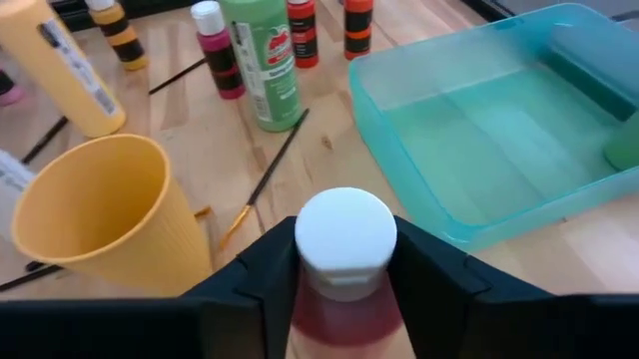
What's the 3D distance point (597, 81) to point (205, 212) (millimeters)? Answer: Close to 400 mm.
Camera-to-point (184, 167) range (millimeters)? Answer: Roughly 317 mm from the viewpoint.
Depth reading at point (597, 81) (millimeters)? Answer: Depth: 320 mm.
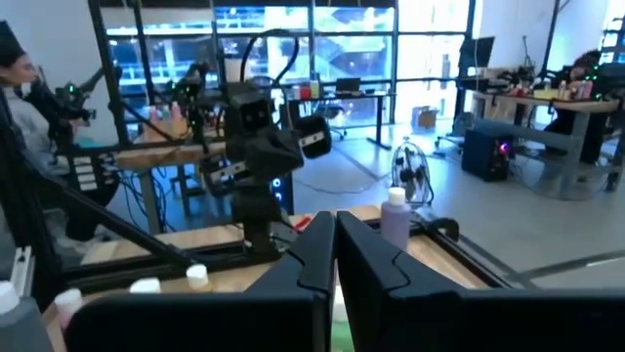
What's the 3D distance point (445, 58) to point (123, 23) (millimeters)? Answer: Close to 4556 mm.
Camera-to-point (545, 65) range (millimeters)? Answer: Roughly 3471 mm from the viewpoint.
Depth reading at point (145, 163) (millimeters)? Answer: Depth: 1459 mm.
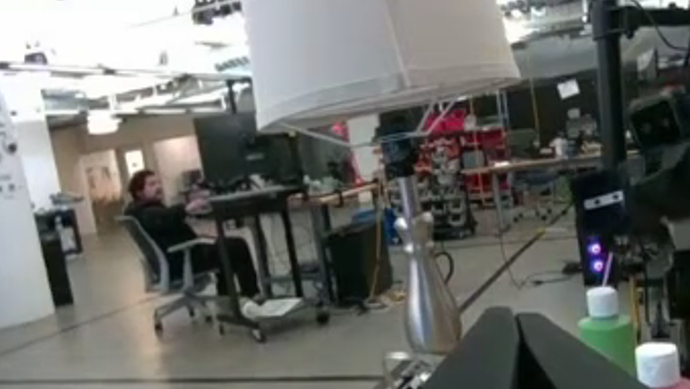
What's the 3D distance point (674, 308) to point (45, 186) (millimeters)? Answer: Close to 5341 mm.
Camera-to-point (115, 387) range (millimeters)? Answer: Roughly 3194 mm from the viewpoint.
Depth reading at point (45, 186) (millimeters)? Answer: Depth: 5294 mm.
